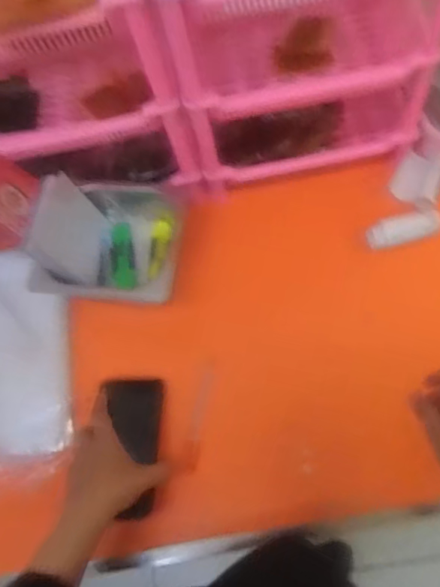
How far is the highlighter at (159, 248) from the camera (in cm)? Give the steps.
Opposite edges: (163, 217), (155, 277)
Real size ≈ 8.0 cm
Apparent size = √((163 - 155)² + (277 - 217)²) = 61 px
Focal length ≈ 510 px
Depth = focal length · real size / apparent size = 510 · 8.0 / 61 = 66.9 cm
